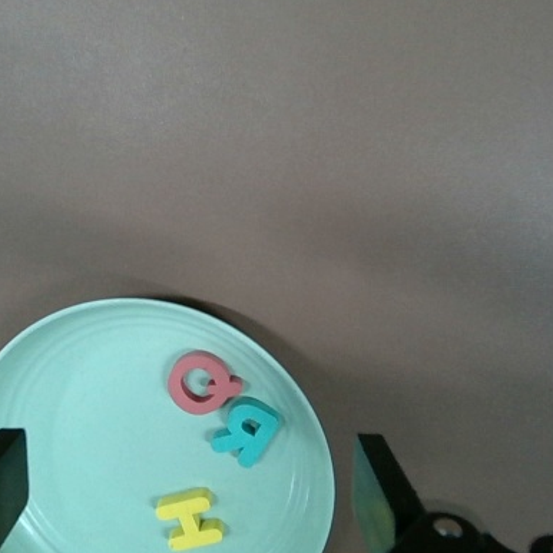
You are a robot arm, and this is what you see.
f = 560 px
> What's the left-right separation from the fingertips to the mint green plate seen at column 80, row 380? In millimetres, please. A rough figure will do. Just the number. Positive means left.
70
> If we only count the gripper's forward direction, how far is the mint green plate from the fingertips? In millimetres, please. A rough figure will do. Just the number.
140
